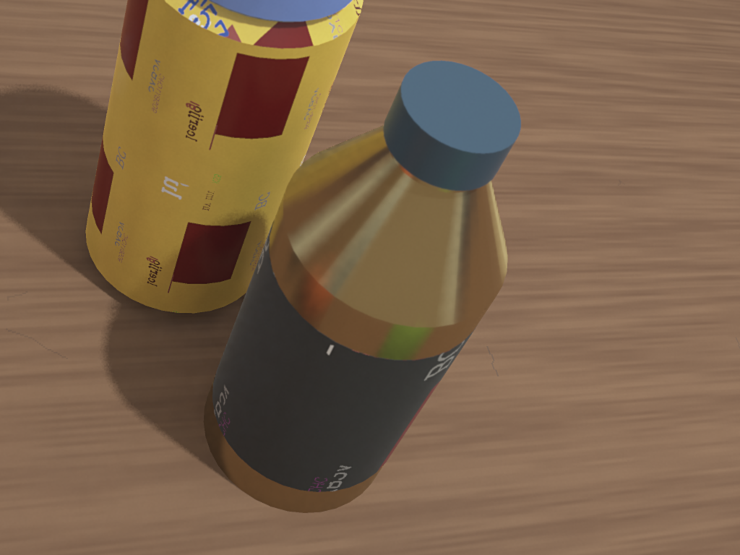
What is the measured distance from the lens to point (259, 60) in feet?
0.962

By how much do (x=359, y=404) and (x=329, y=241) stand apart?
0.053m

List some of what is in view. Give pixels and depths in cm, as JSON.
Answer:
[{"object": "bottle", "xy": [364, 293], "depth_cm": 27.3}]

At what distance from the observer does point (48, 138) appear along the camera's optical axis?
1.365ft

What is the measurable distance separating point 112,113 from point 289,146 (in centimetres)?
5.5

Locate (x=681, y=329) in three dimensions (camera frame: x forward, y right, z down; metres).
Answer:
(0.459, 0.128, 0.021)

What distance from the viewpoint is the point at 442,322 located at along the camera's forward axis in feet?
0.917

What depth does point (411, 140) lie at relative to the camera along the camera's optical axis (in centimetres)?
25.6

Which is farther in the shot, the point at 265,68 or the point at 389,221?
the point at 265,68

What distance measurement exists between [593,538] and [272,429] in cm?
12.9

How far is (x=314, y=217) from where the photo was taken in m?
0.278

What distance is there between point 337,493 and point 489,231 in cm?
11.2

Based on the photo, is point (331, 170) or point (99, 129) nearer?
point (331, 170)

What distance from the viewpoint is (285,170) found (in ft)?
1.116

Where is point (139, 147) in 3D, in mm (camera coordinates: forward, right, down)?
(328, -67, -38)

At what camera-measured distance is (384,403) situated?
0.306 m

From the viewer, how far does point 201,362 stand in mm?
378

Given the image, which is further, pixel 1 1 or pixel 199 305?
pixel 1 1
